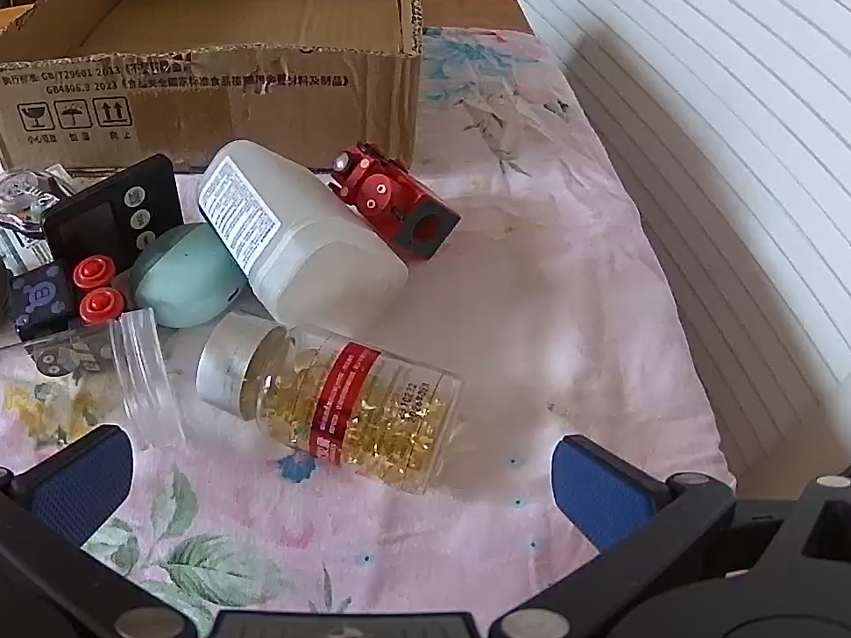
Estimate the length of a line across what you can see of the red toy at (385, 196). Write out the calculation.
Actual size ≈ 6.5 cm
Endpoints: (341, 155), (440, 246)
Size in the image = √((440 - 341)² + (246 - 155)²) = 134 px
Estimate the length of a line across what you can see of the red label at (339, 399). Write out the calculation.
Actual size ≈ 4.2 cm
Endpoints: (318, 456), (360, 345)
Size in the image = √((360 - 318)² + (456 - 345)²) = 119 px
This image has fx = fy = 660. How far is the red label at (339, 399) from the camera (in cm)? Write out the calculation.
Distance = focal length × actual size / size in the image = 660 × 4.2 / 119 = 23.3 cm
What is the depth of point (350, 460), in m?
0.224
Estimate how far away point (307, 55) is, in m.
0.306
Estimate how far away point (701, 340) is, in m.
0.494
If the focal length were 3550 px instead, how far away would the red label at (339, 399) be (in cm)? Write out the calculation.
Distance = focal length × actual size / size in the image = 3550 × 4.2 / 119 = 125.3 cm
